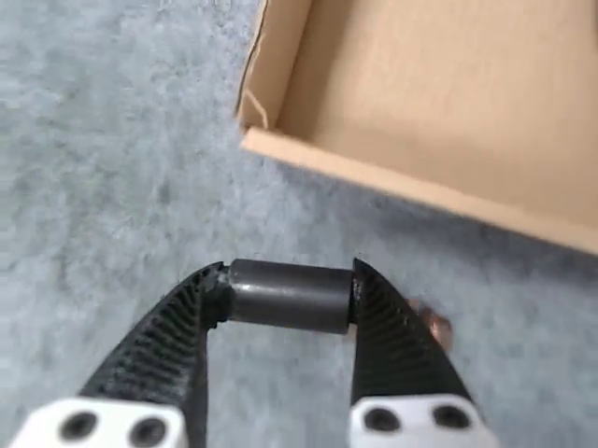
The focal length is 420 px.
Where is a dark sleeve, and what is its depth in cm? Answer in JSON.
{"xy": [285, 297], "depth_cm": 11.3}
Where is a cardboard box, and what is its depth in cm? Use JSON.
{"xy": [448, 104], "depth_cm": 14.1}
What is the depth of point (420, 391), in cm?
8.2
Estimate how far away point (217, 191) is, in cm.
15.1
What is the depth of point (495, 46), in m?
0.138
